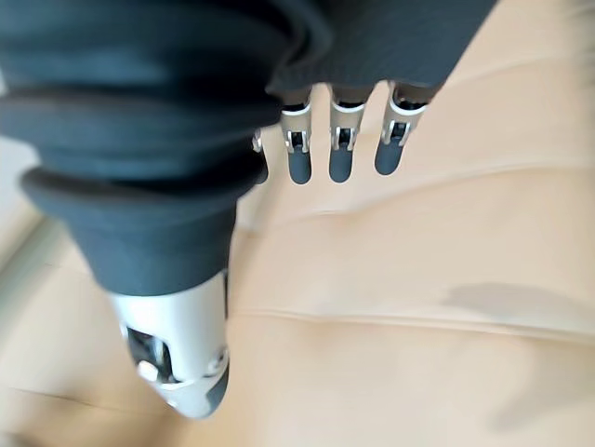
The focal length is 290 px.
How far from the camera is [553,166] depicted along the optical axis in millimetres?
331

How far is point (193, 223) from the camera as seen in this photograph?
5.9cm

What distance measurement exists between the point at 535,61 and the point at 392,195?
0.26 meters

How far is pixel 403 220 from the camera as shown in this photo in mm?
401

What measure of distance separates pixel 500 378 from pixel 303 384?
22.0 cm

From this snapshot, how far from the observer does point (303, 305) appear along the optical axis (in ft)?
1.48

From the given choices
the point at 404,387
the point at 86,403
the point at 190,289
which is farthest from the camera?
the point at 86,403

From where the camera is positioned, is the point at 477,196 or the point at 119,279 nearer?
the point at 119,279

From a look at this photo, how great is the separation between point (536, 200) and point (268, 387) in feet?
1.32

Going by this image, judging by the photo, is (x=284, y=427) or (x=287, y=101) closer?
(x=287, y=101)

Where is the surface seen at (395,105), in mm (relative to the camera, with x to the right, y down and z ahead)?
(48, -58, 129)

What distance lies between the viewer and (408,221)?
0.40m

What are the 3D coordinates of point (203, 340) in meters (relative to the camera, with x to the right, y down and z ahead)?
(-0.022, 0.027, 0.079)

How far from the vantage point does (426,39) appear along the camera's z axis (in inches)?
2.56

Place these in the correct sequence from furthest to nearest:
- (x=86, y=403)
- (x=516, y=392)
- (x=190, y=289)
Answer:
(x=86, y=403) > (x=516, y=392) > (x=190, y=289)

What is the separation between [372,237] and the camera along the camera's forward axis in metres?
0.42

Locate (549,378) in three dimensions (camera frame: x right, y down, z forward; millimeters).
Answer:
(214, 113, 238)

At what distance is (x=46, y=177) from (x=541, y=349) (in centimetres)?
34.4

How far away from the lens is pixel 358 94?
0.392 ft

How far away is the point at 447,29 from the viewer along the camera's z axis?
6.2 centimetres

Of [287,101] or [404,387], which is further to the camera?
[404,387]

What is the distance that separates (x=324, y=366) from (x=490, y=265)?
0.726 ft
